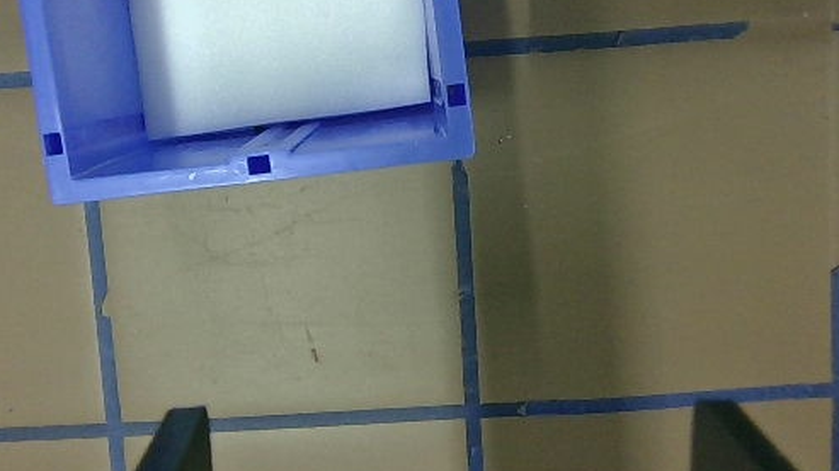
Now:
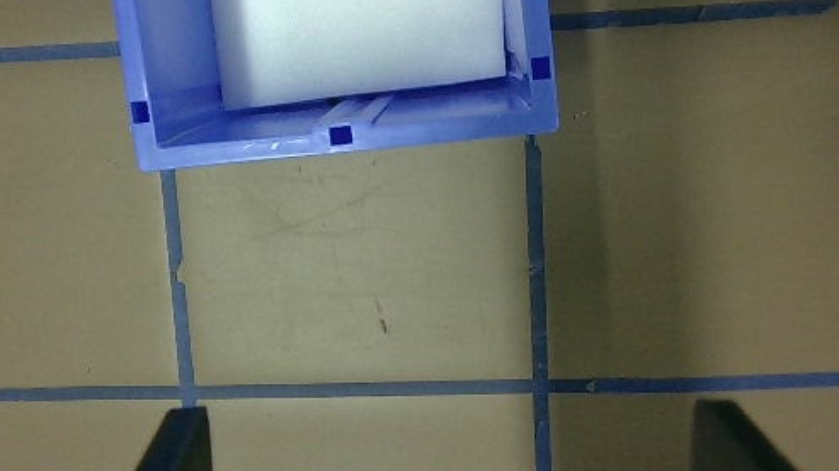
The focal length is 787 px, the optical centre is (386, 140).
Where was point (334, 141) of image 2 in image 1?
[252, 171]
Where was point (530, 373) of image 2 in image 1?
[462, 398]
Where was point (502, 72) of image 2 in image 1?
[427, 98]
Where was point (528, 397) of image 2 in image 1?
[461, 422]
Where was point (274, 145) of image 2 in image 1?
[192, 175]
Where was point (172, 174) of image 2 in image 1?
[96, 205]
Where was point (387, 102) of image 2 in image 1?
[311, 130]
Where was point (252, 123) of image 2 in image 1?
[176, 152]
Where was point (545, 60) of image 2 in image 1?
[460, 87]
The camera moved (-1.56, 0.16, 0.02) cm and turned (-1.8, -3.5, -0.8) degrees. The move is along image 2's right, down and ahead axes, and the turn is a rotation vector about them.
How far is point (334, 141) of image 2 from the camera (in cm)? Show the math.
Match in image 1: (252, 171)
Lens distortion: small
Corrected for the turn = (252, 171) rotated by (1.8, 3.5, 0.8) degrees = (301, 145)
Parallax in x = 301 - 334 = -33 px
Pixels from centre = 301 - 386 = -85 px
Depth = (focal length · move right - pixels from centre · move ahead) / parallax = (787 · (-1.56) - (-85) · 0.02) / (-33) = (-1227.72 - (-1.7)) / (-33) = -1226.02 / (-33) = 37.2 cm
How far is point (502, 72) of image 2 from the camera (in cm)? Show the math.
Match in image 1: (427, 98)
Lens distortion: small
Corrected for the turn = (427, 98) rotated by (1.8, 3.5, 0.8) degrees = (476, 74)
Parallax in x = 476 - 502 = -26 px
Pixels from centre = 476 - 386 = 90 px
Depth = (focal length · move right - pixels from centre · move ahead) / parallax = (787 · (-1.56) - 90 · 0.02) / (-26) = (-1227.72 - 1.8) / (-26) = -1229.52 / (-26) = 47.3 cm
